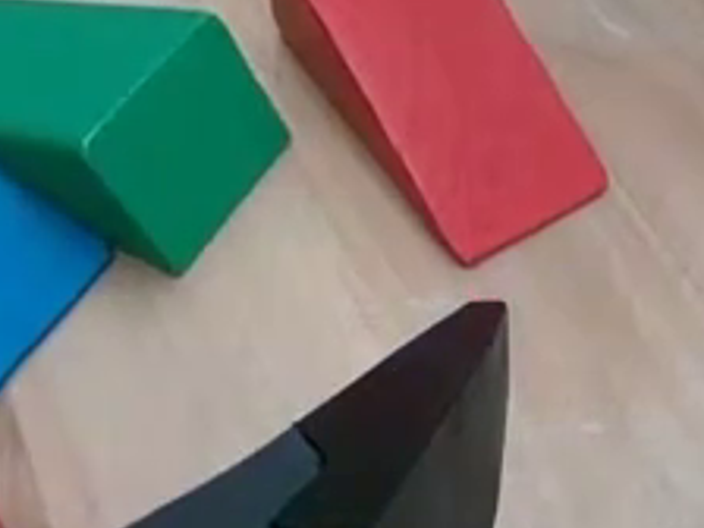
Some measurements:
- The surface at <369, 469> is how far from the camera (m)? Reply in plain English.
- It's roughly 0.072 meters from the lens.
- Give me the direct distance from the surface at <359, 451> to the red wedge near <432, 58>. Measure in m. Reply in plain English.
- Best guess: 0.097 meters.
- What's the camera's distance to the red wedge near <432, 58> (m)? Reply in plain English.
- About 0.160 meters.
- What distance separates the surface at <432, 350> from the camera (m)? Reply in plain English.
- 0.093 meters from the camera.
